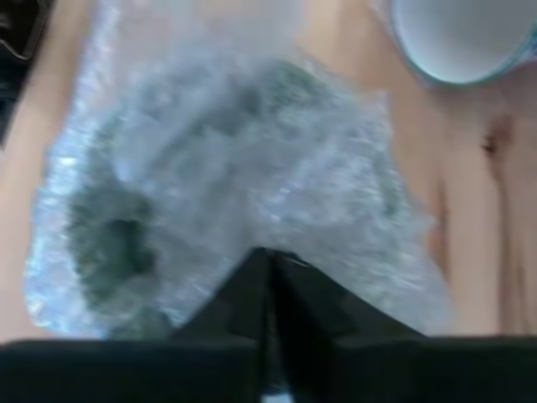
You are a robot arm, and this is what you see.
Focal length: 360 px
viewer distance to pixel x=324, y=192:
103 mm.
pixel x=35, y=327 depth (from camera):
174 mm.
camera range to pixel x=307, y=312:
69 mm.
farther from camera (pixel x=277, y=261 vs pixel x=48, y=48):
Pixel x=48, y=48.
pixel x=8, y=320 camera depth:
174 mm.
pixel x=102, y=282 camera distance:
103 mm.
